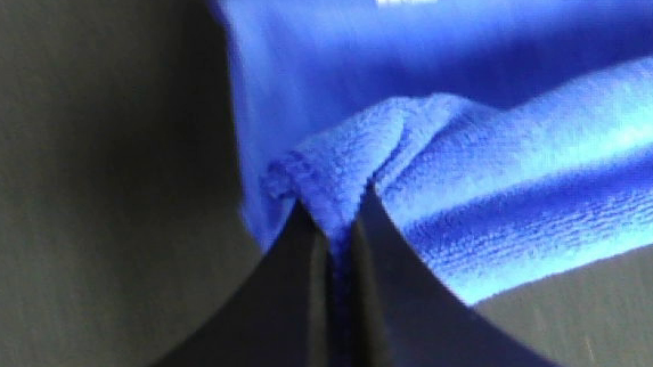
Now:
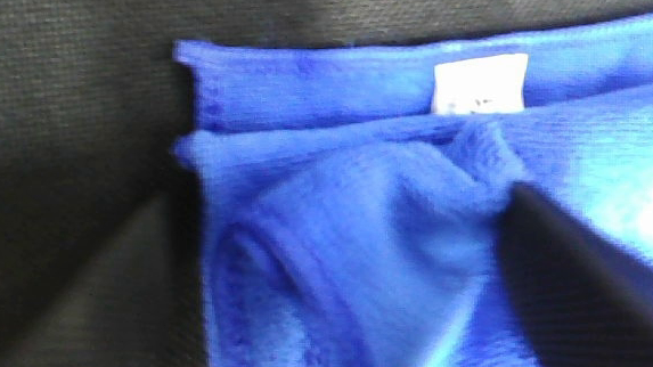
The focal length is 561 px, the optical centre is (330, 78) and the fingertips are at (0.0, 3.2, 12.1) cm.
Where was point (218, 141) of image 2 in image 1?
[241, 5]
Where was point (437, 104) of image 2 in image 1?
out of view
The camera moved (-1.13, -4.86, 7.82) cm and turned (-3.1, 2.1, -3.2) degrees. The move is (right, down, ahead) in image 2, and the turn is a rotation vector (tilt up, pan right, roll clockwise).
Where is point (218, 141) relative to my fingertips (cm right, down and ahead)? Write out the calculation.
Match in image 1: (241, 5)
Lens distortion: small
Corrected for the turn = (241, 5) rotated by (3.1, -2.1, 3.2) degrees = (224, -32)
Parallax in y = -32 − 141 = -173 px
Pixels from centre = -32 − 78 = -110 px
Depth = (focal length × move down − pixels from centre × move ahead) / parallax = (561 × (-4.86) − (-110) × 7.82) / (-173) = (-2726.46 − (-860.2)) / (-173) = -1866.26 / (-173) = 10.8 cm
Right of the camera = (x − centre x) × depth / focal length = (218 − 330) × 10.8 / 561 = -2.2 cm
Down from the camera = (y − centre y) × depth / focal length = (141 − 78) × 10.8 / 561 = 1.2 cm
From the fingertips = (right, down, depth) − fingertips = (-2.2, 1.2, 10.8) − (0.0, 3.2, 12.1) = (-2.2, -2.0, -1.3) cm
If I closed now, would that point be between the fingertips? no
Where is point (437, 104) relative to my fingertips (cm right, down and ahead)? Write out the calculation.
Match in image 1: out of view, so can't triangulate
Depth by eye ≈ 13.0 cm
Right of the camera = (x − centre x) × depth / focal length = (437 − 330) × 13.0 / 561 = 2.5 cm
Down from the camera = (y − centre y) × depth / focal length = (104 − 78) × 13.0 / 561 = 0.6 cm
From the fingertips = (right, down, depth) − fingertips = (2.5, 0.6, 13.0) − (0.0, 3.2, 12.1) = (2.5, -2.6, 0.9) cm
If I closed now, would that point be between the fingertips? no
